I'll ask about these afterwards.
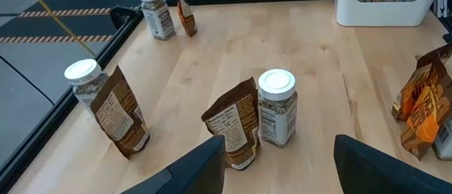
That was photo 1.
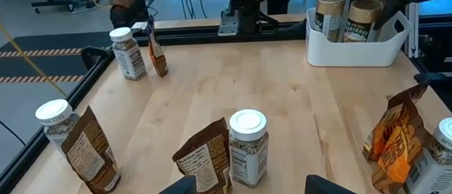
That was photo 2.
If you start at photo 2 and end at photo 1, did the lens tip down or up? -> Down
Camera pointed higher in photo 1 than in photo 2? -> No
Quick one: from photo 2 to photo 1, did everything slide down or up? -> Up
